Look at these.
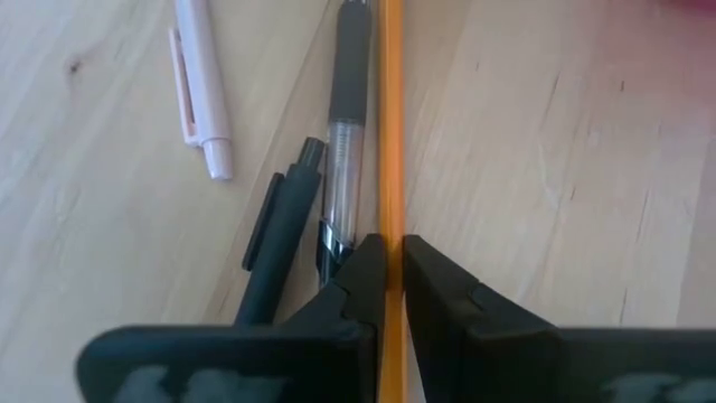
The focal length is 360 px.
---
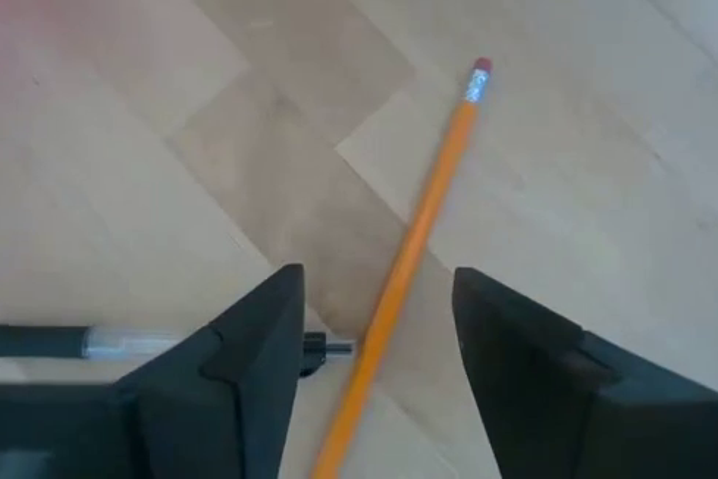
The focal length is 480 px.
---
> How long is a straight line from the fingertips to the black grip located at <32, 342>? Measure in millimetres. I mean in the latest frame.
132 millimetres.
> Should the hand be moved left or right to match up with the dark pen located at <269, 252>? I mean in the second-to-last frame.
Left.
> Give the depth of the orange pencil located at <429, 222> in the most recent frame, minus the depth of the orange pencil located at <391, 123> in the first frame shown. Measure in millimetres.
72 millimetres.
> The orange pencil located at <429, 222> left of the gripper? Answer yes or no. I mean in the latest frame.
No.
